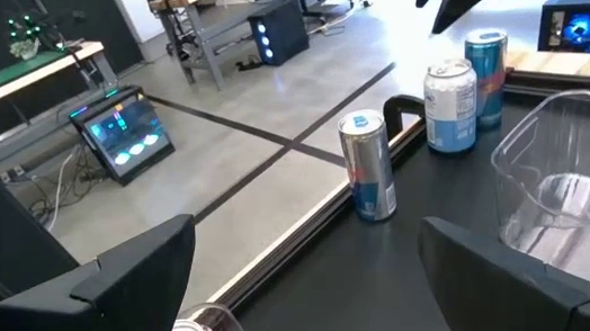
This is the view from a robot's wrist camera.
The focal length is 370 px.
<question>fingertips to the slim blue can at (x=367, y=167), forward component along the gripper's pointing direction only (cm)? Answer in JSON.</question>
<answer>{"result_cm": 29.9}</answer>
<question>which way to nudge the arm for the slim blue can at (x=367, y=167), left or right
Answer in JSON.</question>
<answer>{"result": "right"}</answer>
